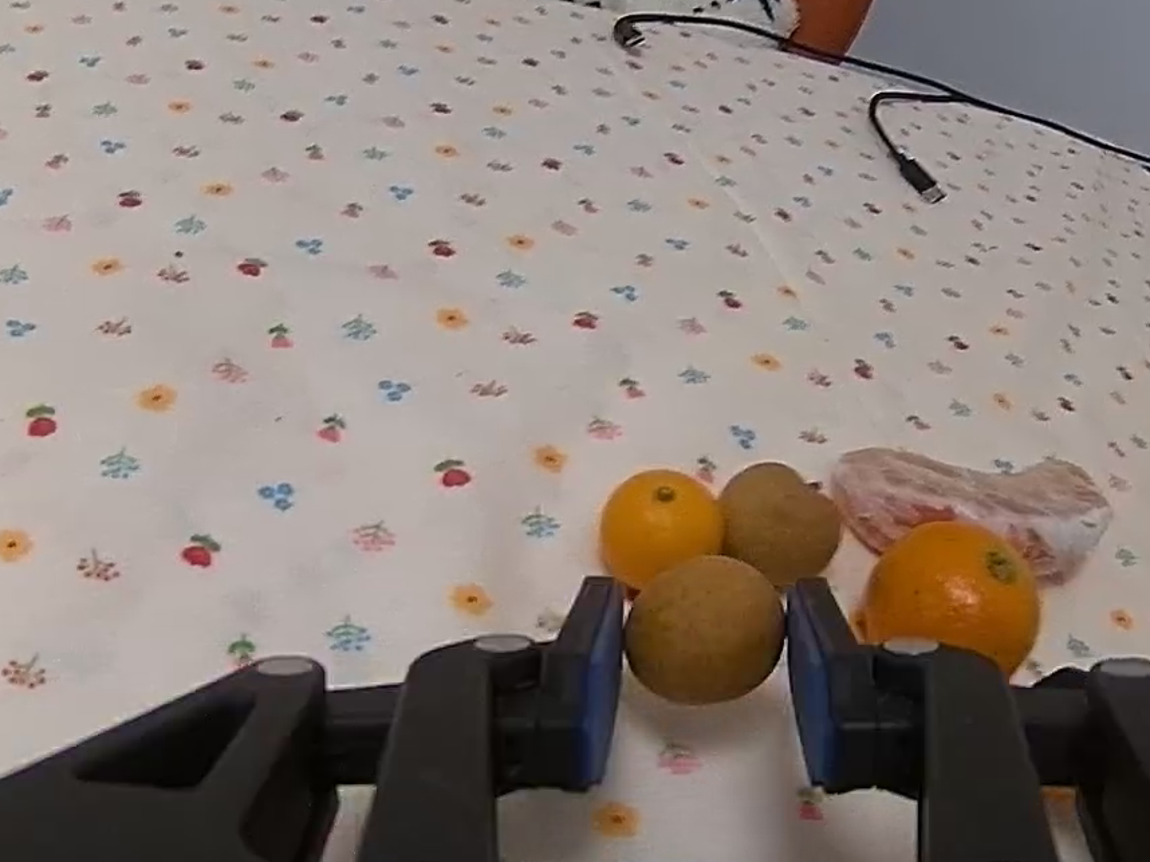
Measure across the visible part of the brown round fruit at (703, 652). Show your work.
True size ≈ 2.3 cm
Edge pixels: (703, 557), (703, 704)
Size in pixels = 704 − 557 = 147 px
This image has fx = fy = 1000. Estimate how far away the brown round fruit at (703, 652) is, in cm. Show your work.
Distance from the camera = focal length × true size / size in pixels = 1000 × 2.3 / 147 = 15.6 cm
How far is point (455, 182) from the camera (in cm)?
29.4
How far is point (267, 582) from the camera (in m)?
0.166
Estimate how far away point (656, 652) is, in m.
0.148
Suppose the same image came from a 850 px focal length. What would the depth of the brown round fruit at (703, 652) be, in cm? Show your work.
Distance from the camera = focal length × true size / size in pixels = 850 × 2.3 / 147 = 13.3 cm
